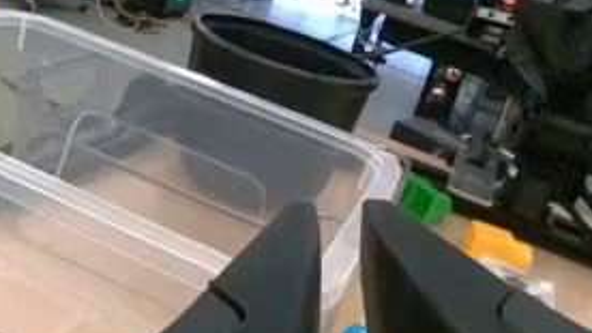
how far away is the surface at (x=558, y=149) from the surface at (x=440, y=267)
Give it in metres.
approx 0.688 metres
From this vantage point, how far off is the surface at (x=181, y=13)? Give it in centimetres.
Roughly 507.0 centimetres.
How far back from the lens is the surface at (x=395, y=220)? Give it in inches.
Close to 3.9 inches.
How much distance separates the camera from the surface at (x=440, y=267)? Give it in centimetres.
The camera is 8.1 centimetres from the surface at (x=440, y=267).
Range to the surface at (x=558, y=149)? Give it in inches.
About 28.4 inches from the camera.
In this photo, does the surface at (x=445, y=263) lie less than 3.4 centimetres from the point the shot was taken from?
no
